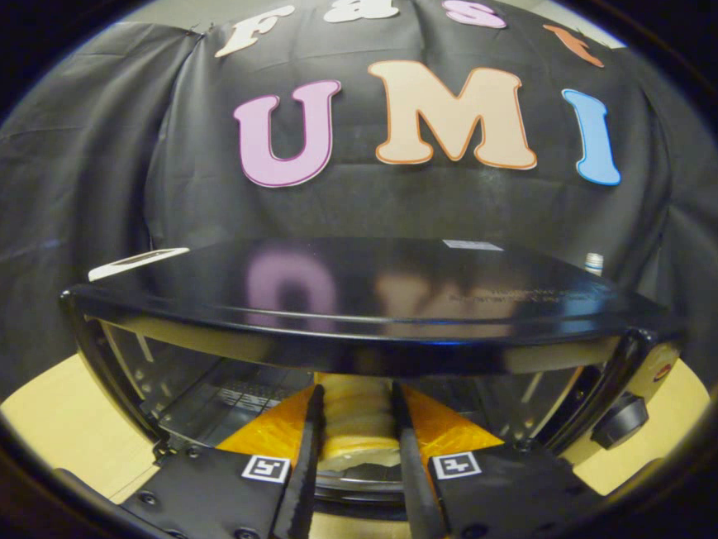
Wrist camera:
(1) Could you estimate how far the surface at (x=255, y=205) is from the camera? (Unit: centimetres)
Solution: about 61.4 cm
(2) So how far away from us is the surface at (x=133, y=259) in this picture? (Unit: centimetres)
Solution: about 41.6 cm
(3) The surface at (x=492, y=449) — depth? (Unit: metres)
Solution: about 0.059 m
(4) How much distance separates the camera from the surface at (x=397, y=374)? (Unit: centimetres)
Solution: about 6.8 cm
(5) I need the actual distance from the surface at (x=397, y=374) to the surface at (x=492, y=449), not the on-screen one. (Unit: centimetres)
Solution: about 4.6 cm
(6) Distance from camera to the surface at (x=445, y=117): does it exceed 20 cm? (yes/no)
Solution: yes
